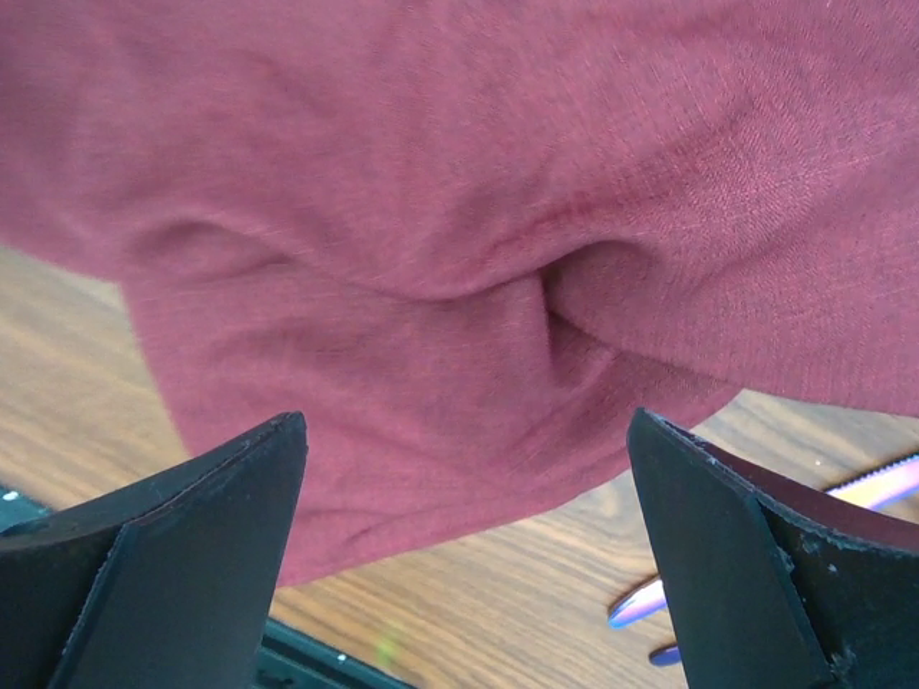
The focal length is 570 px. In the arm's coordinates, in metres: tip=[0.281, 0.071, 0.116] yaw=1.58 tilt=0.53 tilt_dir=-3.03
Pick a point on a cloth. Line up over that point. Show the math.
Cloth: at (464, 230)
Spot straight below the gripper: (482, 314)
Gap right in the picture ≈ -0.008 m
Gap up in the picture ≈ 0.036 m
Picture right, in the arm's axes = (cos(yaw), sin(yaw)) = (cos(1.58), sin(1.58)) = (-0.009, 1.000)
Picture up, in the arm's axes = (-sin(yaw), cos(yaw)) = (-1.000, -0.009)
Move = gap right · picture right + gap up · picture up = -0.008 · (-0.009, 1.000) + 0.036 · (-1.000, -0.009) = (-0.036, -0.008) m
Target = tip + move = (0.281, 0.071) + (-0.036, -0.008) = (0.245, 0.063) m
Length of the move = √((-0.036)² + (-0.008)²) = 0.037 m
Already lined up (within 0.02 m)? 0.037 ≥ 0.02, so no
